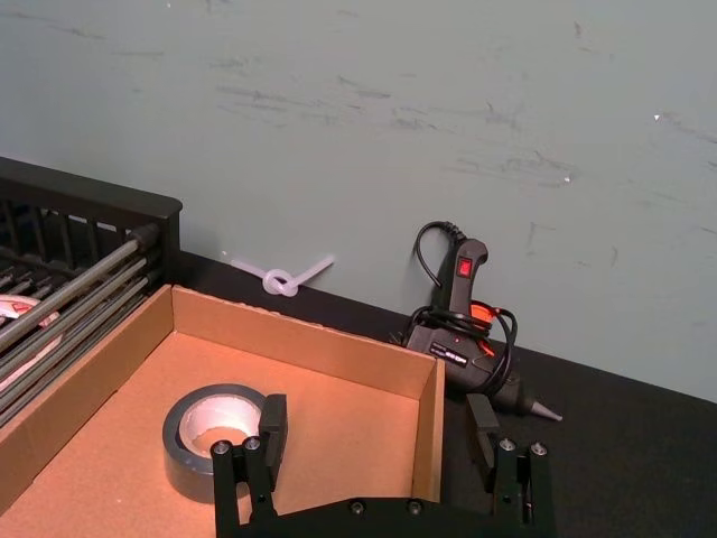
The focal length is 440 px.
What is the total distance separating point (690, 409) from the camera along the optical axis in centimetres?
34.9

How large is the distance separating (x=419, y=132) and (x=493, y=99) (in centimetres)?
5.5

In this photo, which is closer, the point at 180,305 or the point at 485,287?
the point at 180,305

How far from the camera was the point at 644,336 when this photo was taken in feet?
1.14

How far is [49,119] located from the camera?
15.84 inches

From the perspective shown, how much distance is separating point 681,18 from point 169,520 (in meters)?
0.39

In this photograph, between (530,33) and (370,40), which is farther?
(370,40)

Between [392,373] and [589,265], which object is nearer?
[392,373]

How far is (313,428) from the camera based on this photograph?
0.28m

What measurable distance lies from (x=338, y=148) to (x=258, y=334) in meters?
0.15

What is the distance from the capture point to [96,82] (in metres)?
0.37

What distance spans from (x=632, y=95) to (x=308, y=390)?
0.928 feet

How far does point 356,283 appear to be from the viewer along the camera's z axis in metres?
0.40

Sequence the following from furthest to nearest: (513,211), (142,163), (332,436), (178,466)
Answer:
(142,163) → (513,211) → (332,436) → (178,466)

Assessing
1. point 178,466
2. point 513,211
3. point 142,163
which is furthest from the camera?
point 142,163

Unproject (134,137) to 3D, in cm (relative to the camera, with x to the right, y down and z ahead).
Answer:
(-20.0, -12.2, 38.7)

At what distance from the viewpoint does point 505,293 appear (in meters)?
0.36

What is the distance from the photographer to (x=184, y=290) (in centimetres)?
31.1

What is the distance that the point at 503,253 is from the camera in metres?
0.35

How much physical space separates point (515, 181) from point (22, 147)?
0.46m

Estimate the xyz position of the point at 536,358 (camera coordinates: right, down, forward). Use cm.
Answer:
(14.8, 7.0, 37.3)

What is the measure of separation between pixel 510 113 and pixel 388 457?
0.24 metres

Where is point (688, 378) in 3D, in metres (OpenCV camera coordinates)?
(0.266, 0.083, 0.355)
